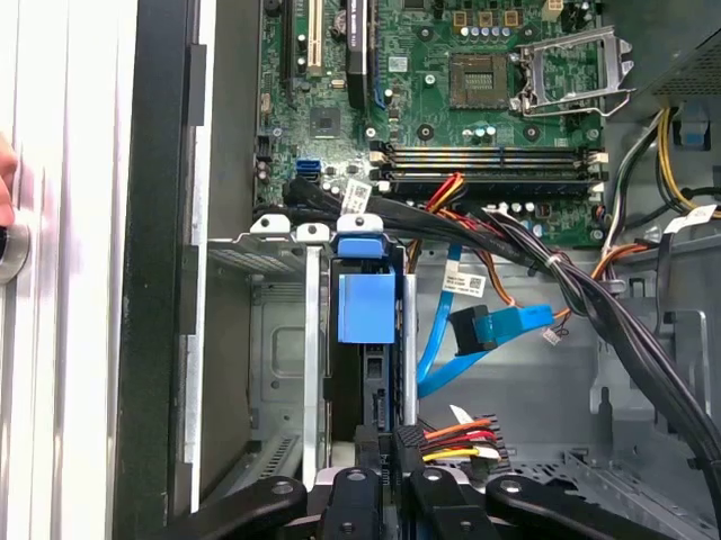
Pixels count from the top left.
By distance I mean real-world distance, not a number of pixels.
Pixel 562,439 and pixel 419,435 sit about 21.8 centimeters from each other.
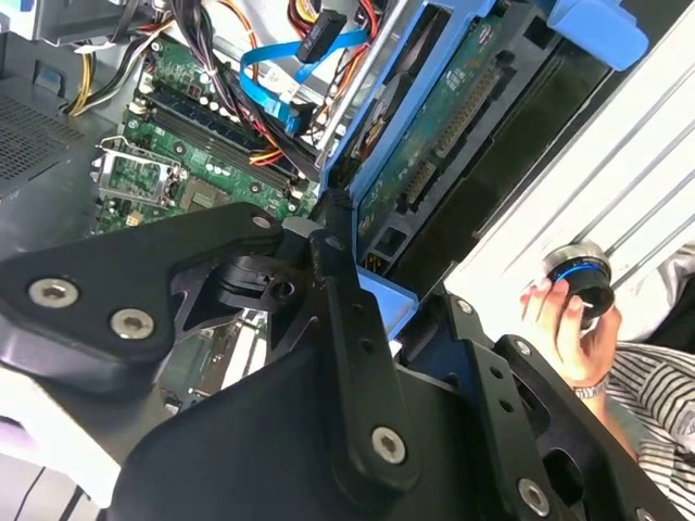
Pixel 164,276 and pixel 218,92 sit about 25.8 centimeters from each other.
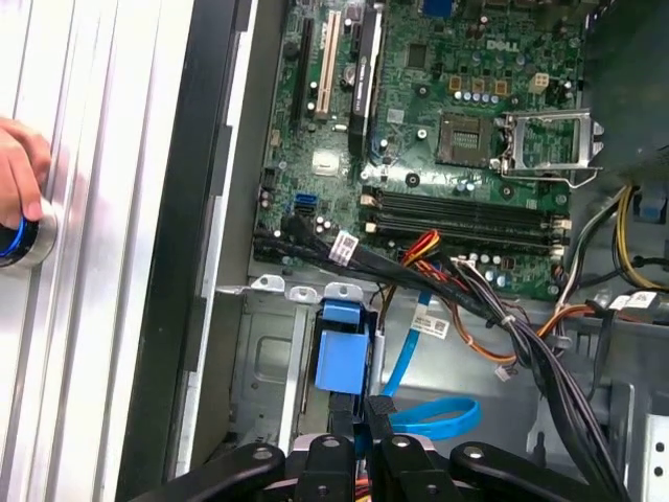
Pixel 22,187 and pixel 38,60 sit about 13.9 centimeters from each other.
